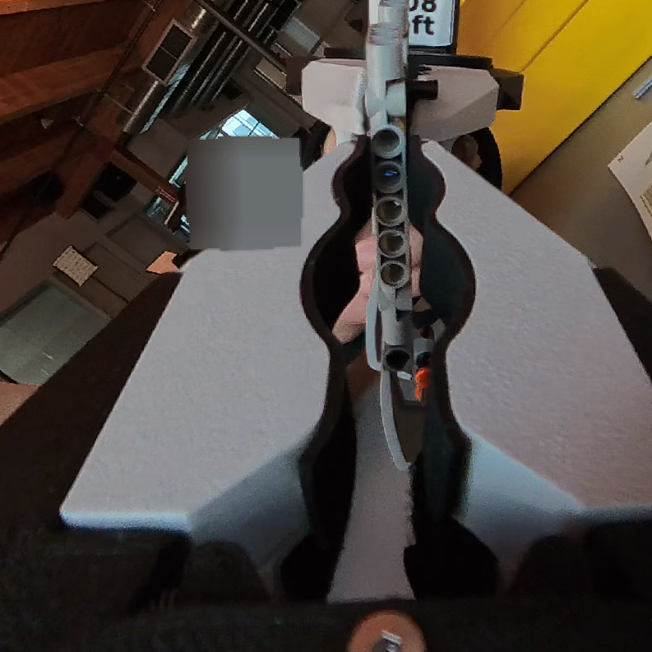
- the spot at pixel (196, 617) camera range: 2.4in.
- the spot at pixel (242, 526) distance from viewpoint: 2.9in.
- the spot at pixel (7, 617) distance from viewpoint: 2.6in.
- the spot at pixel (390, 230) z-depth: 5.3in.
- the spot at pixel (626, 616) camera distance: 2.2in.
